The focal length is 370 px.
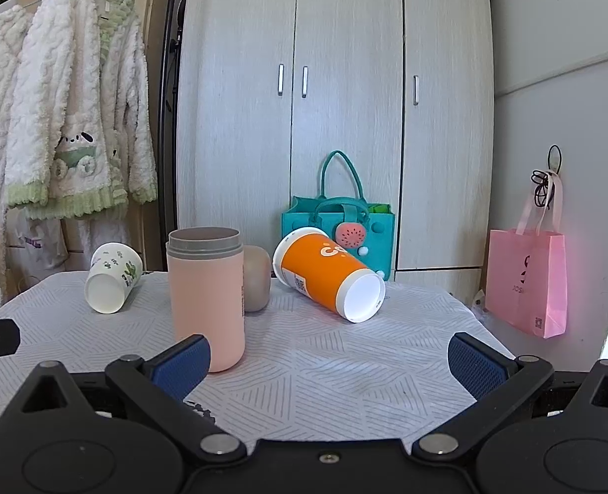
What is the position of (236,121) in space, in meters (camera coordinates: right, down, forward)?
(-0.205, -0.375, 1.051)

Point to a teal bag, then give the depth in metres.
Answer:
(338, 225), 0.935 metres

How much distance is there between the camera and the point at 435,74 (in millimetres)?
1065

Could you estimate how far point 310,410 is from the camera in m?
0.248

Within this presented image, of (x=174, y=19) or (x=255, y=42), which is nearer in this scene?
(x=255, y=42)

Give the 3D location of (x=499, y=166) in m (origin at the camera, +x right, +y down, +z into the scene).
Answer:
(0.680, -0.287, 1.146)

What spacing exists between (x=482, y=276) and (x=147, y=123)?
1.231 meters

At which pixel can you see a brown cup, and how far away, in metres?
(257, 269), 0.398 metres

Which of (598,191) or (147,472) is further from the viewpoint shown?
(598,191)

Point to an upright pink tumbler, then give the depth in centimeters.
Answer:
(206, 297), 26.8 centimeters

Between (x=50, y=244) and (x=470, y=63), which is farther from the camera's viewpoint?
(x=50, y=244)

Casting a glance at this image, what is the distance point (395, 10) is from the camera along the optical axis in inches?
39.55

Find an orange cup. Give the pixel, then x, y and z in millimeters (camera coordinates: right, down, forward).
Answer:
[330, 274], at (28, 30, 406)

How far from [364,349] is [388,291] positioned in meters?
0.169

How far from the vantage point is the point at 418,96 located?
107.7cm

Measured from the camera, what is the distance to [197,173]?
42.30 inches

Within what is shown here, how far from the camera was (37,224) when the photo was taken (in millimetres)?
1086

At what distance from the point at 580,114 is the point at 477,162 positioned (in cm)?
46.7

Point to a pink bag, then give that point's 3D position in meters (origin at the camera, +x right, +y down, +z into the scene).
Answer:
(527, 280), at (0.585, 0.086, 0.844)

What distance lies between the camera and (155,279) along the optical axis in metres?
0.504

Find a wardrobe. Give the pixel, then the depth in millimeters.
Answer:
[338, 105], 1066 millimeters

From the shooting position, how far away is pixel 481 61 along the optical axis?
1063 mm

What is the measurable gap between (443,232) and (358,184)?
1.159 ft
